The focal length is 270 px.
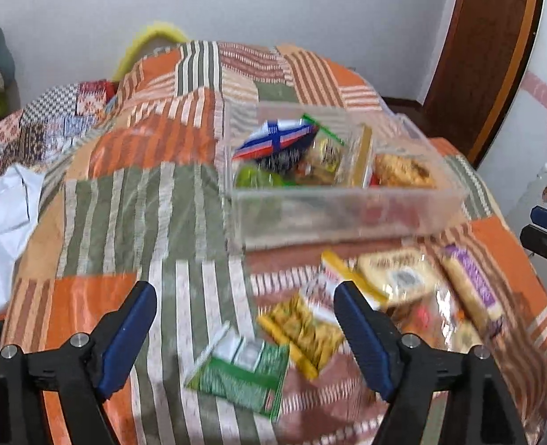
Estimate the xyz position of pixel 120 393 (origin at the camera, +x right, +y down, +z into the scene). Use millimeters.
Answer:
(-112, 132, 153)

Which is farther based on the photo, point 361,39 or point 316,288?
point 361,39

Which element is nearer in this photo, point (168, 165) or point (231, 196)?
point (231, 196)

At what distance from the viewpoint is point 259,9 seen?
1170 mm

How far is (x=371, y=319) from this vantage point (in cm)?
8.5

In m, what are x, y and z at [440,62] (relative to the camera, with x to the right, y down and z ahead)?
(1.425, -1.281, 1.651)

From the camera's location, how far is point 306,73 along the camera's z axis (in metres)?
0.65

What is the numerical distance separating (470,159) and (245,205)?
1476 millimetres

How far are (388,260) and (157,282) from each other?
200 mm

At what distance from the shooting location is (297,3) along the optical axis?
1195 mm

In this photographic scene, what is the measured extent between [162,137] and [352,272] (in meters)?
0.28

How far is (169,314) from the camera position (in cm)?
19.8

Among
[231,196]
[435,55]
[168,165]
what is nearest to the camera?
[231,196]

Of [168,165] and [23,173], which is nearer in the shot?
[168,165]

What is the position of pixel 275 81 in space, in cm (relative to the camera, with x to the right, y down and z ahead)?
(1.1, -34.3, 60.7)

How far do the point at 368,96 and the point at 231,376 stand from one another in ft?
2.31

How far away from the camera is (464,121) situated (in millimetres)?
1625

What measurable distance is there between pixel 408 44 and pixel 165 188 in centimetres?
222.1

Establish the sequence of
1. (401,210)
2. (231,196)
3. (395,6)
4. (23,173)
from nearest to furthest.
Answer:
(231,196)
(401,210)
(23,173)
(395,6)

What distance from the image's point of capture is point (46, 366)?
0.158 feet

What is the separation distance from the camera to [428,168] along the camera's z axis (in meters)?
0.30

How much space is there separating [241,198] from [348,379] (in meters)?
0.16

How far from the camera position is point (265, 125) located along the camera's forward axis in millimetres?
269
